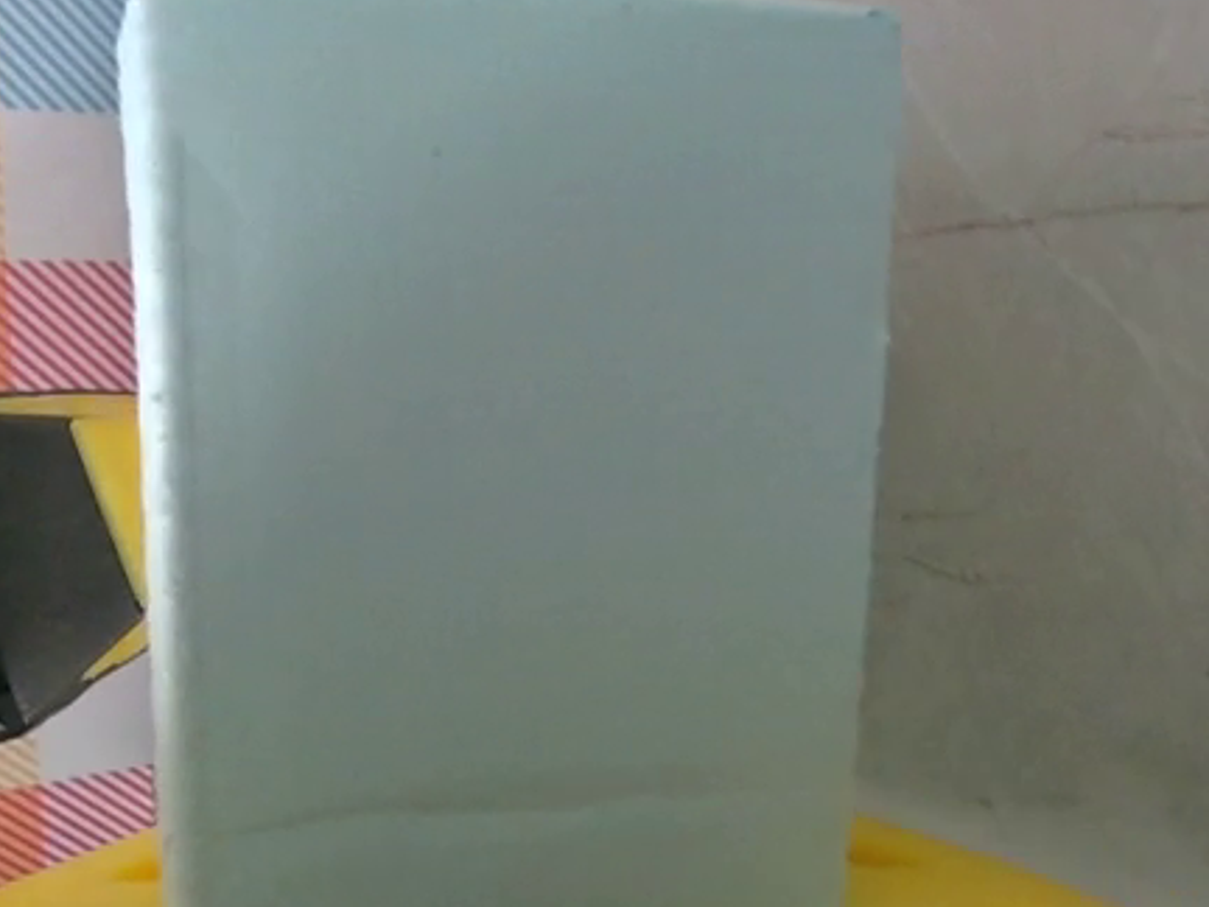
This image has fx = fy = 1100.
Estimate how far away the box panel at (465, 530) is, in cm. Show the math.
True span ≈ 4.0 cm
Edge pixels: (149, 530), (871, 530)
Apparent span = 871 − 149 = 722 px
Distance = focal length × true span / apparent span = 1100 × 4.0 / 722 = 6.1 cm
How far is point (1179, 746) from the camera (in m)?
0.096
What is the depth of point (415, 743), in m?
0.062
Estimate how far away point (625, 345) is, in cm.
5.9
